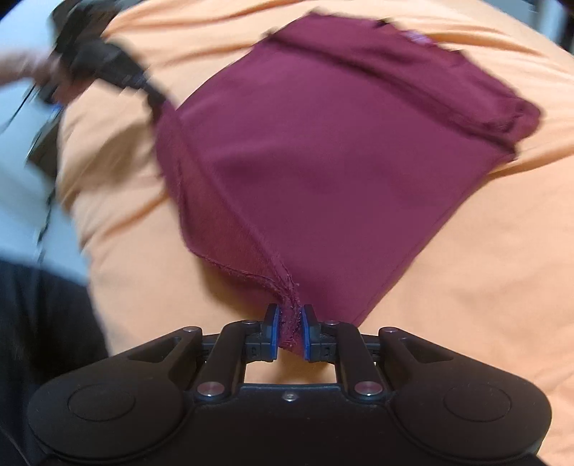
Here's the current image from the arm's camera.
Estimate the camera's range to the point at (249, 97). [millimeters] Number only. 316
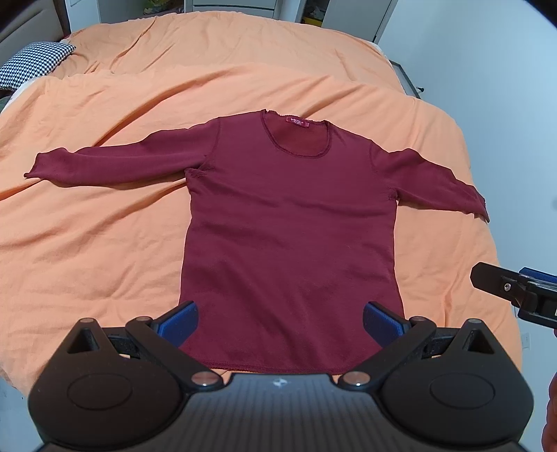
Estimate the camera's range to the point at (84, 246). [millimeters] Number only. 363
